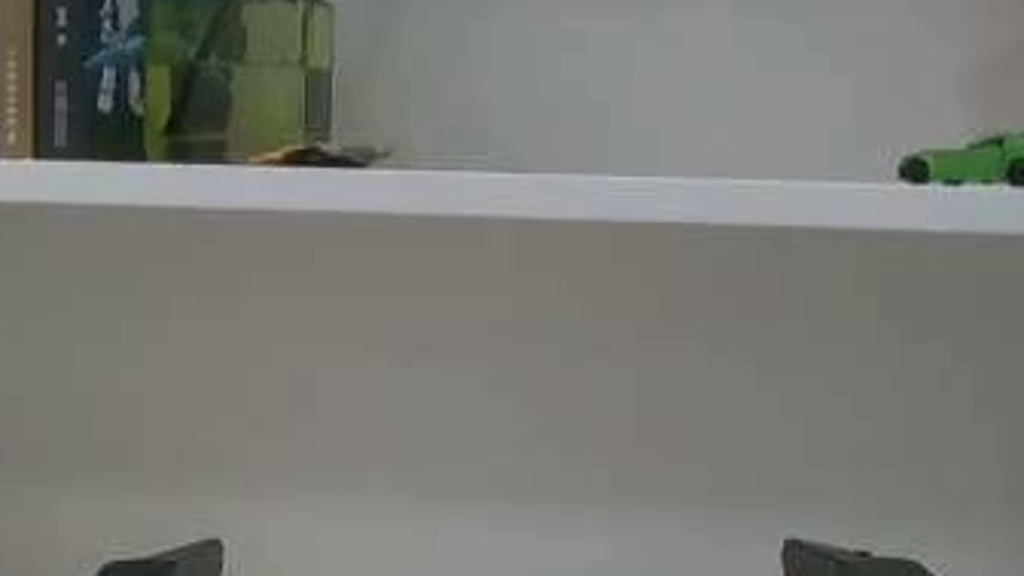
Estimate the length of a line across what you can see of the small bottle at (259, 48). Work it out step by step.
Actual span ≈ 9.5 cm
Edge pixels: (147, 48), (330, 48)
Span in pixels = 330 − 147 = 183 px
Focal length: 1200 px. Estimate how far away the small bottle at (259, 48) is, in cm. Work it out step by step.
Distance = focal length × actual span / span in pixels = 1200 × 9.5 / 183 = 62.3 cm
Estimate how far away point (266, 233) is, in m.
0.75
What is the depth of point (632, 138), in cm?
71.7
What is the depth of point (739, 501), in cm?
73.0
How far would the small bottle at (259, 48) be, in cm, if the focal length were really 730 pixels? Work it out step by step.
Distance = focal length × actual span / span in pixels = 730 × 9.5 / 183 = 37.9 cm
